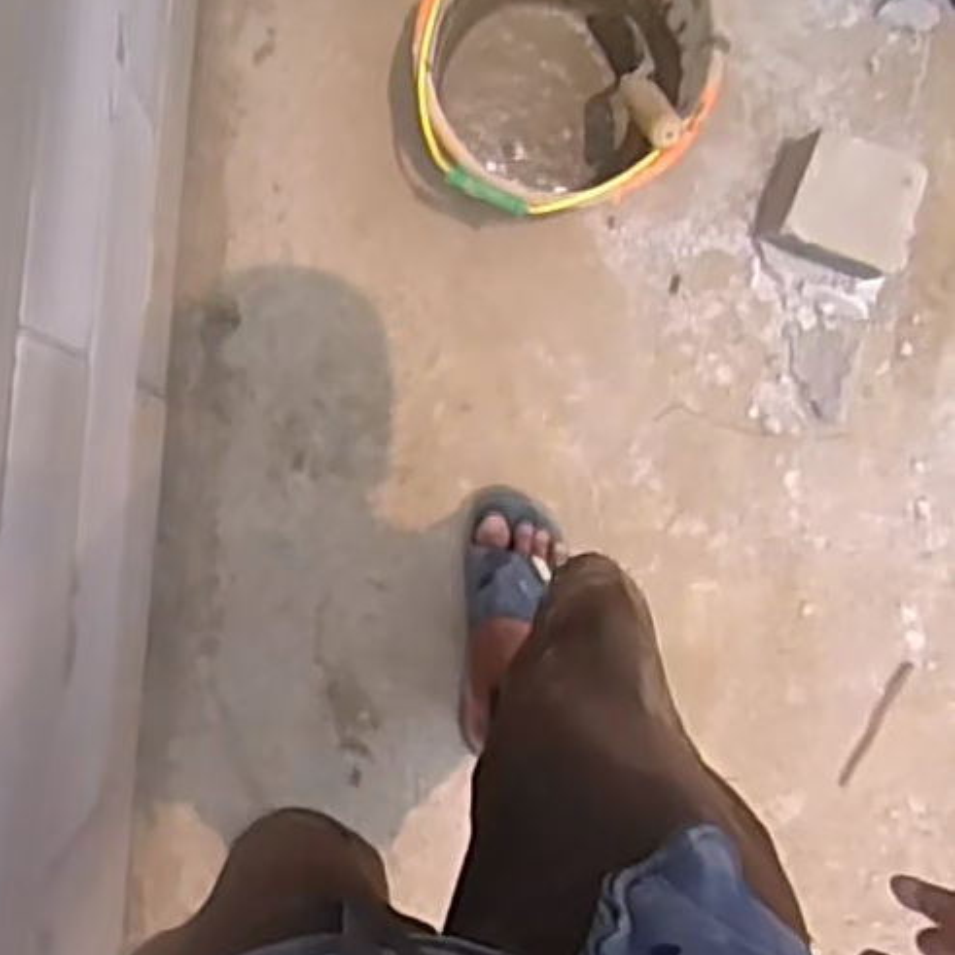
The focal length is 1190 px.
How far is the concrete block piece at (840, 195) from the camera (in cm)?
129.2
